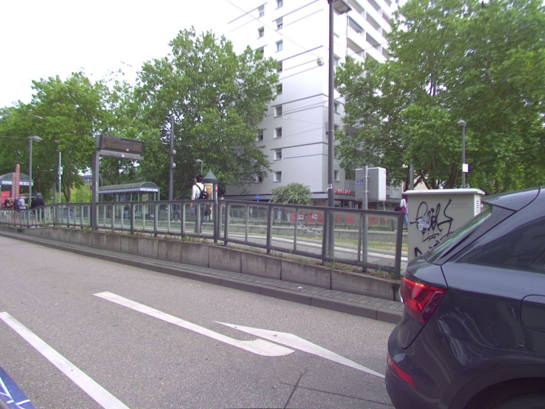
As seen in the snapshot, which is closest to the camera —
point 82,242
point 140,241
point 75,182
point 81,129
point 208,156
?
point 140,241

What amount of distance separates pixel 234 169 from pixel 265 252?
108 feet

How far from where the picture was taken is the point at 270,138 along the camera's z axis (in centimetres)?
4445

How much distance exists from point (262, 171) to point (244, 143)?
26.3ft

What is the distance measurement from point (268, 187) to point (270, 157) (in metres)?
3.90

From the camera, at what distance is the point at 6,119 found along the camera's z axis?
1949 inches

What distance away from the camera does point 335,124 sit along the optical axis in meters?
5.70

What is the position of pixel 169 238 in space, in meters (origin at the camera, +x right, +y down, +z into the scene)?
(-2.55, 0.82, 8.35)

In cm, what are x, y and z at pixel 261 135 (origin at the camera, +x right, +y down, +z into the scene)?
(-147, -909, 4592)

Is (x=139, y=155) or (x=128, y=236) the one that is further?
(x=139, y=155)

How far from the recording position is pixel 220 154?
4149 centimetres

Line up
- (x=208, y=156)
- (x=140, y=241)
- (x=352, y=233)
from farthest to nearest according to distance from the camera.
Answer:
1. (x=208, y=156)
2. (x=352, y=233)
3. (x=140, y=241)

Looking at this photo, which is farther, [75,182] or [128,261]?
[75,182]

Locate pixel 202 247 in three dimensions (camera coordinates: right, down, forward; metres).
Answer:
(-1.51, 0.91, 7.31)

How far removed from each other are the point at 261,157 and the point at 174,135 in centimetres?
1071

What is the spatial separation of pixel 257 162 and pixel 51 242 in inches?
1247

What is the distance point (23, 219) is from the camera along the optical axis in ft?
54.2

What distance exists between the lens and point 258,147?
45.9m

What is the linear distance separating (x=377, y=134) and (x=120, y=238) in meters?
28.0

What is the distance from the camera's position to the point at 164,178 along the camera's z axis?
150 feet

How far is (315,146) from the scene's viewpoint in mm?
40031

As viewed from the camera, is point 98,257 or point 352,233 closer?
point 98,257

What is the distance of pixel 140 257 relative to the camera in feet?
29.1
